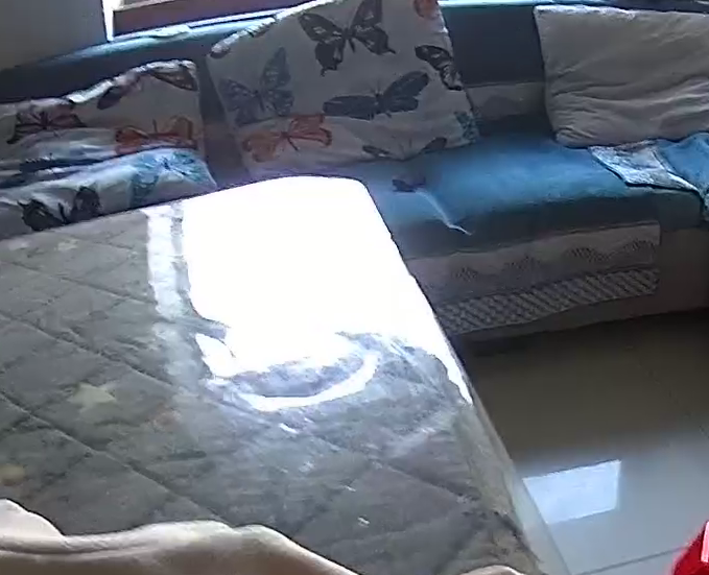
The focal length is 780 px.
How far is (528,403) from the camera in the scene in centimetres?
132.6

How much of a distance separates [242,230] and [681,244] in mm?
1136

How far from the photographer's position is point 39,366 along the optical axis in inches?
14.85

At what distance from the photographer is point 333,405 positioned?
0.312 meters

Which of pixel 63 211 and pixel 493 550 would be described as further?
pixel 63 211

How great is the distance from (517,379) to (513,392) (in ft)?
0.149

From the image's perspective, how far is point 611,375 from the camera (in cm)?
137.8

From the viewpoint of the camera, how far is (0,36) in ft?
6.331

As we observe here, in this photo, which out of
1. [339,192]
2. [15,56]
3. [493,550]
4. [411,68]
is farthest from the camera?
[15,56]

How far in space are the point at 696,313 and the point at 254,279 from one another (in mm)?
1346

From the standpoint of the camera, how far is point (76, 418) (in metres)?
0.328

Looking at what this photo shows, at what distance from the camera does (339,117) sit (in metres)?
1.565

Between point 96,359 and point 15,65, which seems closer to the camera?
point 96,359

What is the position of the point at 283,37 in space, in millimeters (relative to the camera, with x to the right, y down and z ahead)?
(-156, -530, 1572)

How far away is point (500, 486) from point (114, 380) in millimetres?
195

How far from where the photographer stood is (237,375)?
0.344 meters

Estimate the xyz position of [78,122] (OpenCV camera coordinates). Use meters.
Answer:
(-0.626, -0.388, 1.662)

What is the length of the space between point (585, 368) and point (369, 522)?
4.071 feet

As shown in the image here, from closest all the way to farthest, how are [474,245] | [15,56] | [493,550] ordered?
[493,550] < [474,245] < [15,56]

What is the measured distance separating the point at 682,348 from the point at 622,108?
0.555 meters

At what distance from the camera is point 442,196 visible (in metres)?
1.403

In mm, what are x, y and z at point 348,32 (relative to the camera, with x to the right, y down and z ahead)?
(-21, -527, 1540)

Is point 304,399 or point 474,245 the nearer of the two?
point 304,399
